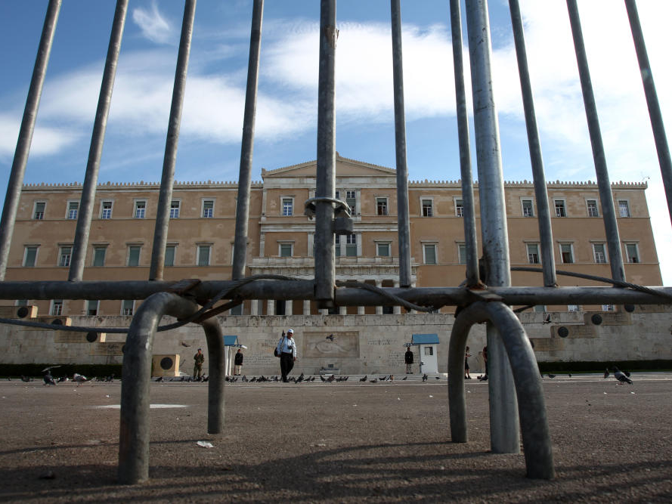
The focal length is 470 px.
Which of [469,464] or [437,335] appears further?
[437,335]

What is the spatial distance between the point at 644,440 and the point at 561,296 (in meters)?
1.28

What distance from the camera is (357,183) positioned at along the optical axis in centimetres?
4753

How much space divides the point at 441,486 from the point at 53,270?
49.6 meters

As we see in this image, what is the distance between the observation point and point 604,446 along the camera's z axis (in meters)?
2.60

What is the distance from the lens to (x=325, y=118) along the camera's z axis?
233 centimetres

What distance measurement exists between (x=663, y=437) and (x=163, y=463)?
2989 millimetres

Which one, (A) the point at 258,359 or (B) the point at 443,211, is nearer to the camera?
(A) the point at 258,359

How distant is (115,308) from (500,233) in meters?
45.6

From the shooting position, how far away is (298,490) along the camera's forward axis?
1681 mm

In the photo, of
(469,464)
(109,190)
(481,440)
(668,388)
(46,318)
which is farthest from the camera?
(109,190)

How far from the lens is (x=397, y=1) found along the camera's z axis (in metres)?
3.08

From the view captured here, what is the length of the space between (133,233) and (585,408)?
45710 mm

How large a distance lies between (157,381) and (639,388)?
15.3m

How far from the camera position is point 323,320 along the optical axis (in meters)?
26.7

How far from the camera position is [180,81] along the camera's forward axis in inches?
113

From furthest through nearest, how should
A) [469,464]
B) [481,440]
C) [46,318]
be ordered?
[46,318], [481,440], [469,464]

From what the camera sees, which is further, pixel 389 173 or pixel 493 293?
pixel 389 173

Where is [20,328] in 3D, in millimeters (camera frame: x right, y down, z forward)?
(-17836, 4309, 26639)

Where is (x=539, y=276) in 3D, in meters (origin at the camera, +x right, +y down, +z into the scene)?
(17.64, 2.16, 40.80)

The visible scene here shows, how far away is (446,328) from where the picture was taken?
26.9 metres

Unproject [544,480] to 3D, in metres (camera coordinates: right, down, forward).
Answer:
(0.74, 0.81, 1.68)

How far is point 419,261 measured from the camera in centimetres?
4545
